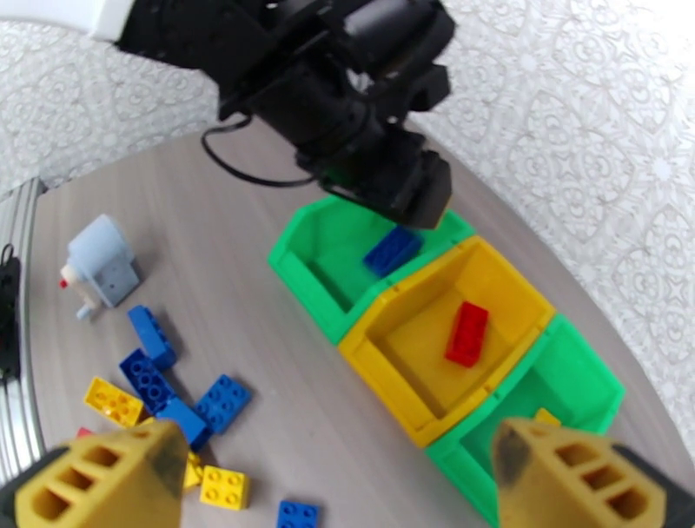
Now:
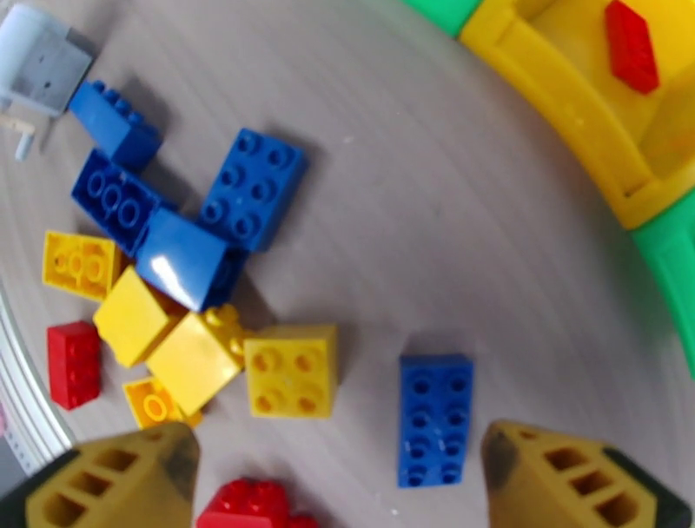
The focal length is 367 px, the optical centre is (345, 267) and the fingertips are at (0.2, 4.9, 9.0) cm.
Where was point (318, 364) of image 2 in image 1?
[238, 483]
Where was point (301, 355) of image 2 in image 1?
[230, 477]
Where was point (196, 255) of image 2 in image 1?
[189, 425]
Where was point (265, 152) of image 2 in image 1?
[232, 388]
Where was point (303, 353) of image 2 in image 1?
[232, 476]
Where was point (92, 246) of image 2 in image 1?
[126, 398]
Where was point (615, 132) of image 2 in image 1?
[411, 398]
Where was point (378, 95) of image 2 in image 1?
[293, 371]
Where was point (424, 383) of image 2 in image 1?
[289, 509]
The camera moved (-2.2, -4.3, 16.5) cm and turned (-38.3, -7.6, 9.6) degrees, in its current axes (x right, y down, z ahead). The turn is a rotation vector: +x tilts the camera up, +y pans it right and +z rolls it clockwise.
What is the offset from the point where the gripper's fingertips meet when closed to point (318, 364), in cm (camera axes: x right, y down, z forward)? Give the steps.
Same point in image 1: (238, 483)
Lens distortion: too large to triangulate
Depth ≈ 12.9 cm
Right of the camera = (x − centre x) × depth ÷ focal length = (318 − 345) × 12.9 ÷ 367 = -0.9 cm
Down from the camera = (y − centre y) × depth ÷ focal length = (364 − 267) × 12.9 ÷ 367 = 3.4 cm
Offset = (right, down, depth) − fingertips = (-0.9, 3.4, 12.9) − (0.2, 4.9, 9.0) = (-1.1, -1.5, 3.9) cm
Between the fingers? no
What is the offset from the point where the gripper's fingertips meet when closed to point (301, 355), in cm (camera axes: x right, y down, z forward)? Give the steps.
Same point in image 1: (230, 477)
Lens distortion: too large to triangulate
Depth ≈ 13.1 cm
Right of the camera = (x − centre x) × depth ÷ focal length = (301 − 345) × 13.1 ÷ 367 = -1.6 cm
Down from the camera = (y − centre y) × depth ÷ focal length = (355 − 267) × 13.1 ÷ 367 = 3.1 cm
Offset = (right, down, depth) − fingertips = (-1.6, 3.1, 13.1) − (0.2, 4.9, 9.0) = (-1.8, -1.8, 4.1) cm
Between the fingers? no
